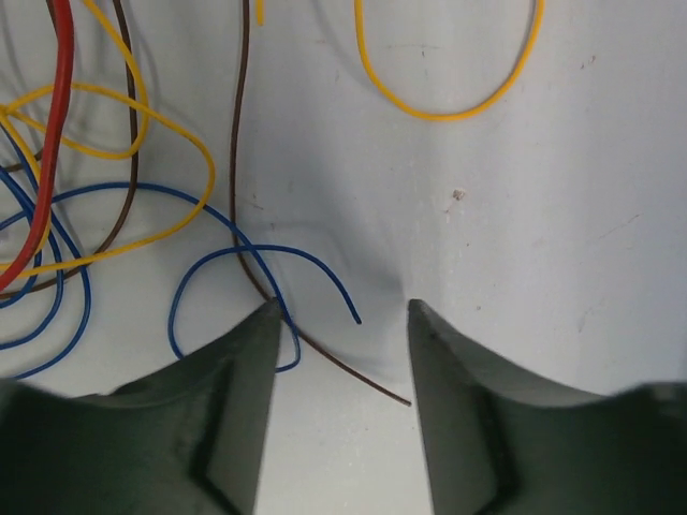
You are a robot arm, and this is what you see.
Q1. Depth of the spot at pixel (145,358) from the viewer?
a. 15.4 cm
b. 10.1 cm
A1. a

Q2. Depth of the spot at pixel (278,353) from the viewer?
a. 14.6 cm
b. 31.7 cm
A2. a

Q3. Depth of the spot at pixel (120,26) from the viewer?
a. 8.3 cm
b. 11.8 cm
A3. b

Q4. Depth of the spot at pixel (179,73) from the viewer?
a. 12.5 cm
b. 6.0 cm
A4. a

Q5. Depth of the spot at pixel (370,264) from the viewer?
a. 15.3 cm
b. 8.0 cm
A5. a

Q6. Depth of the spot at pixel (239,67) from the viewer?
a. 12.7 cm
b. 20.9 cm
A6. a

